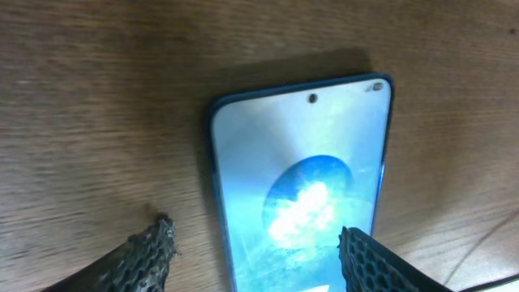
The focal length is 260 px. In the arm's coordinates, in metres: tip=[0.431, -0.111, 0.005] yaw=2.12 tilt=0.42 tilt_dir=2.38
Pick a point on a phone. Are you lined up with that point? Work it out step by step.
Phone: pixel (298, 135)
Spot straight below the gripper: (251, 231)
Error right in the picture: about 0.017 m
Error up in the picture: about 0.037 m
Picture right, in the arm's axes = (cos(yaw), sin(yaw)) = (cos(2.12), sin(2.12)) = (-0.522, 0.853)
Picture up, in the arm's axes = (-sin(yaw), cos(yaw)) = (-0.853, -0.522)
Move = error right * picture right + error up * picture up = 0.017 * (-0.522, 0.853) + 0.037 * (-0.853, -0.522) = (-0.040, -0.005) m
Target = tip + move = (0.431, -0.111) + (-0.040, -0.005) = (0.391, -0.116) m
Length of the move = sqrt((-0.040)^2 + (-0.005)^2) = 0.040 m
Lined up (within 0.02 m)? 0.040 >= 0.02, so no
